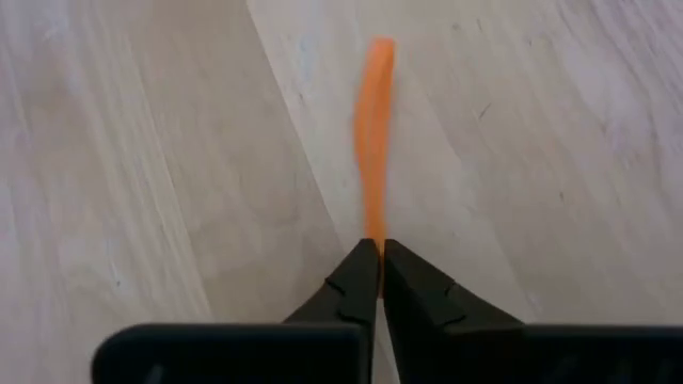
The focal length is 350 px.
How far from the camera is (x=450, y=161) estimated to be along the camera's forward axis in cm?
9.9

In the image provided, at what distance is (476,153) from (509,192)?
0.014m

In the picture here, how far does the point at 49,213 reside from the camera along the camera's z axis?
0.105 m

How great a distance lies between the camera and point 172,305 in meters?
0.098

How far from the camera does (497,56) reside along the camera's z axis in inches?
4.07

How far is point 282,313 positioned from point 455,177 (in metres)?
0.062

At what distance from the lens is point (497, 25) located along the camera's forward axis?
0.105 m

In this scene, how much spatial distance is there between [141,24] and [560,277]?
0.490ft

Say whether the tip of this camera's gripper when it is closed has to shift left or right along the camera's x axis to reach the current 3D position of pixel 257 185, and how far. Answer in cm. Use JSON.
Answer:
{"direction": "left", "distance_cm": 3.6}

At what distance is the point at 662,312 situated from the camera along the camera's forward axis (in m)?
0.090

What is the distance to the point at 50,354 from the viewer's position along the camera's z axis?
9.9 cm

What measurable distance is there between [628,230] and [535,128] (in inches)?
1.46

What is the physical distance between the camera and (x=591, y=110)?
9.9 centimetres

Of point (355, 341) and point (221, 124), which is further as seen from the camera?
point (221, 124)

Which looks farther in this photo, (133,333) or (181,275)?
(181,275)

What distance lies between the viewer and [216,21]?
11.1 cm

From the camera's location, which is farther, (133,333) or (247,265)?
(247,265)

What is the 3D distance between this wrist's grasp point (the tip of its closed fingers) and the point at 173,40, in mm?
95

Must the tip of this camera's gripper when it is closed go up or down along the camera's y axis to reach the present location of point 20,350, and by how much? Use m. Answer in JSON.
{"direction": "down", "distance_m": 0.027}

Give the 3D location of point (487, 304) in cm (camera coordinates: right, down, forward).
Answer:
(2.7, 2.1, 6.5)

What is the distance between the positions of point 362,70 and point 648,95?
8.3 centimetres

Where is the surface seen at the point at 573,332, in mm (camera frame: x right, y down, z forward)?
(23, 14, 35)

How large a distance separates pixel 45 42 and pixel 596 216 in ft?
0.587

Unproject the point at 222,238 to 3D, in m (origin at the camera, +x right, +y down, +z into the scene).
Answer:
(-0.035, 0.013, 0.100)

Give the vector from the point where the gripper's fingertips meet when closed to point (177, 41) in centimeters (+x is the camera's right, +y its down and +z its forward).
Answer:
(-6.4, -6.8, 0.2)
